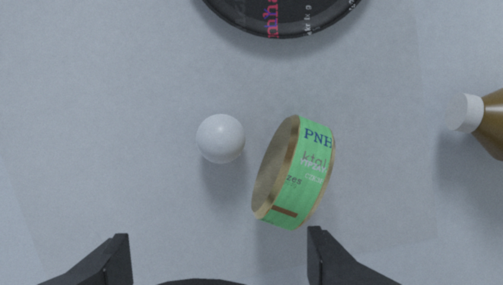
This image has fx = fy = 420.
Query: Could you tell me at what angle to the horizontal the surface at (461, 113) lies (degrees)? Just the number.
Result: 90
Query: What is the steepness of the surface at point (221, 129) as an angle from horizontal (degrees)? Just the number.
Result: 35
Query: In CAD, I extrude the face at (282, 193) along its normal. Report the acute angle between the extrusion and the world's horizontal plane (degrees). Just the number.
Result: 82
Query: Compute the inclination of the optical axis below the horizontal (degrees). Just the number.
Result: 76
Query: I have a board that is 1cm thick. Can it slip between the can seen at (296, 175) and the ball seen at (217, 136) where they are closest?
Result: yes
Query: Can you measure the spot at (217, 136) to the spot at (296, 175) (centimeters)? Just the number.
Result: 7
